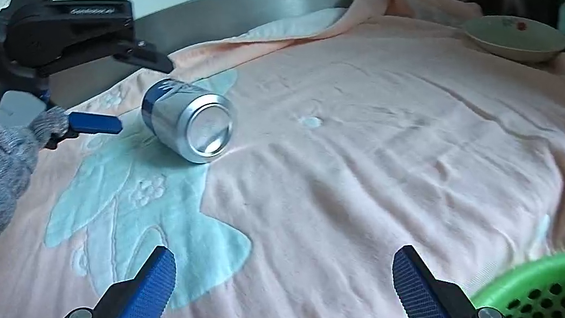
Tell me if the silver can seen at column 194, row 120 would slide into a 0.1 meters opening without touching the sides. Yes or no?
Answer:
Yes
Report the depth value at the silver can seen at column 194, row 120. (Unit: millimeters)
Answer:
Approx. 271 millimeters
